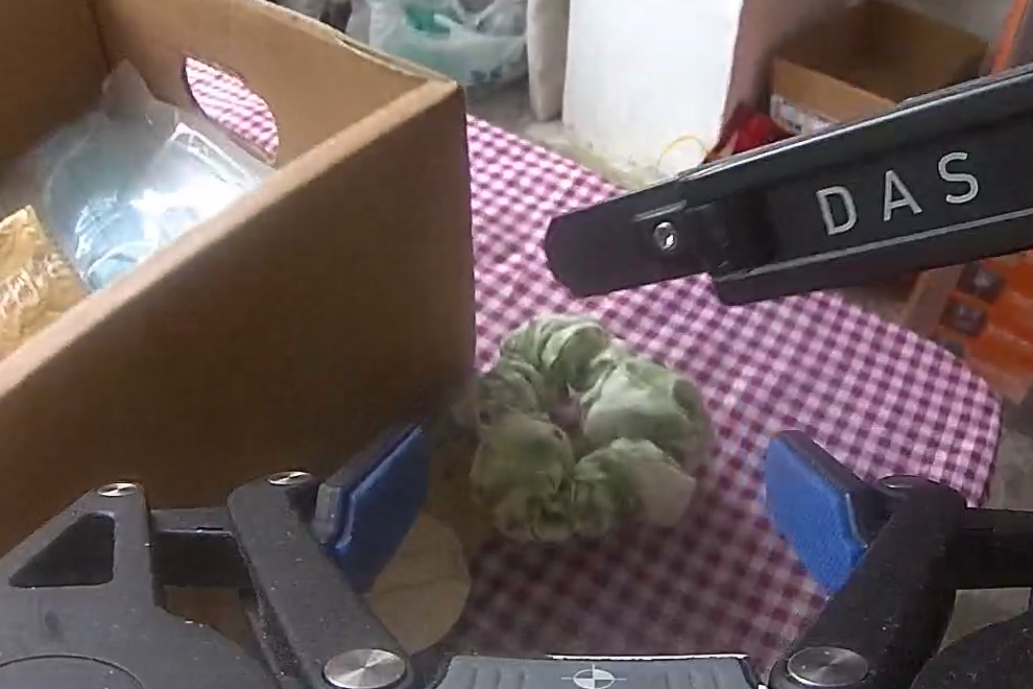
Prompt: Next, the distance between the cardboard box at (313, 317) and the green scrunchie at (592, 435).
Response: It's about 3.4 in.

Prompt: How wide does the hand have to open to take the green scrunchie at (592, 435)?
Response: My estimate is 2.7 in.

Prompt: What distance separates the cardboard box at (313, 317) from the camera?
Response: About 7.3 in.

